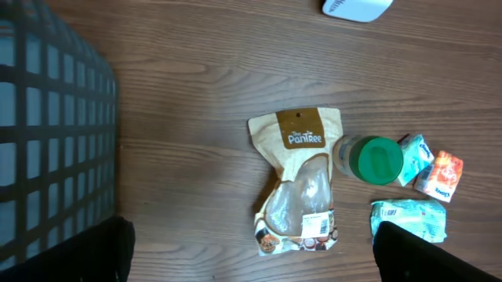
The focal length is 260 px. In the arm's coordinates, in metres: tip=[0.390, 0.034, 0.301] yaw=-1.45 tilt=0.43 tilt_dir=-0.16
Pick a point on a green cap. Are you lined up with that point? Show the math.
Green cap: pixel (375, 157)
Spot straight below the gripper: (226, 153)
Gap right in the picture ≈ 0.196 m
Gap up in the picture ≈ 0.002 m
Picture right, in the arm's axes = (cos(yaw), sin(yaw)) = (cos(-1.45), sin(-1.45)) = (0.121, -0.993)
Picture up, in the arm's axes = (-sin(yaw), cos(yaw)) = (0.993, 0.121)
Move = gap right * picture right + gap up * picture up = 0.196 * (0.121, -0.993) + 0.002 * (0.993, 0.121) = (0.026, -0.194) m
Target = tip + move = (0.390, 0.034) + (0.026, -0.194) = (0.416, -0.160) m
Length of the move = sqrt(0.026^2 + (-0.194)^2) = 0.196 m
Lined up (within 0.02 m)? 0.196 >= 0.02, so no
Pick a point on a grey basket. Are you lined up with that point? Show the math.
Grey basket: pixel (58, 82)
Spot straight below the gripper: (226, 153)
Gap right in the picture ≈ -0.139 m
Gap up in the picture ≈ 0.074 m
Picture right, in the arm's axes = (cos(yaw), sin(yaw)) = (cos(-1.45), sin(-1.45)) = (0.121, -0.993)
Picture up, in the arm's axes = (-sin(yaw), cos(yaw)) = (0.993, 0.121)
Move = gap right * picture right + gap up * picture up = -0.139 * (0.121, -0.993) + 0.074 * (0.993, 0.121) = (0.057, 0.147) m
Target = tip + move = (0.390, 0.034) + (0.057, 0.147) = (0.447, 0.181) m
Length of the move = sqrt(0.057^2 + 0.147^2) = 0.158 m
Lined up (within 0.02 m)? 0.158 >= 0.02, so no
